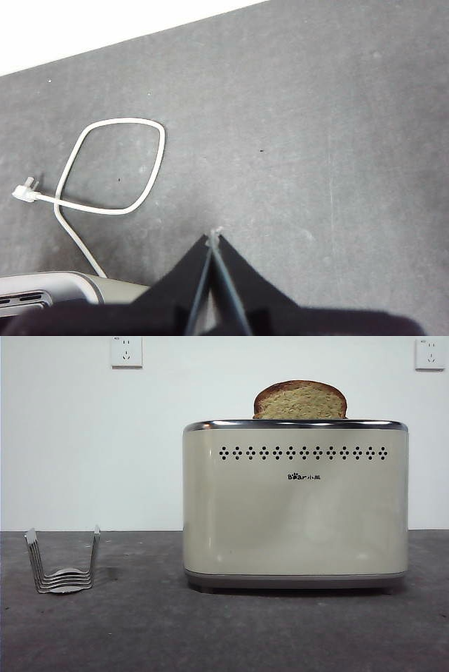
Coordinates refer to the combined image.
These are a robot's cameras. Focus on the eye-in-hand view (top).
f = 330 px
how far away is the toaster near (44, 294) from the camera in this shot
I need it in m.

0.277m

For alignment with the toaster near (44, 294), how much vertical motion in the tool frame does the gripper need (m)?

0.119m down

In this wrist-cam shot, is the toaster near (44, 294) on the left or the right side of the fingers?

Left

